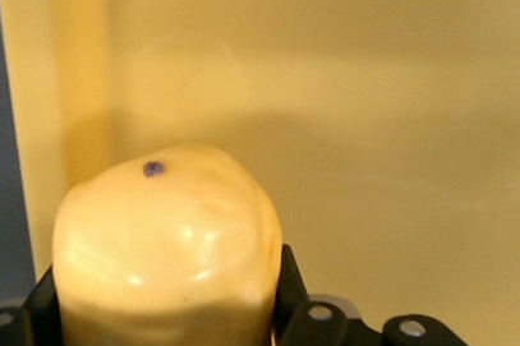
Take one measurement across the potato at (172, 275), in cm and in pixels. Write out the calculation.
Actual size ~ 5.9 cm
Edges: (53, 275), (279, 275)
Size in pixels = 279 - 53 = 226 px
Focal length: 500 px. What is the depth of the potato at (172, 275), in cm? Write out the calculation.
Distance from the camera = focal length * actual size / size in pixels = 500 * 5.9 / 226 = 13.1 cm
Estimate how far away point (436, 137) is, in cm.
18.5
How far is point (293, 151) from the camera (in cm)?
18.6
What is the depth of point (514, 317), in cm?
22.2
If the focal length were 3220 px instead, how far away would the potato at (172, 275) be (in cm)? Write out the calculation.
Distance from the camera = focal length * actual size / size in pixels = 3220 * 5.9 / 226 = 84.1 cm
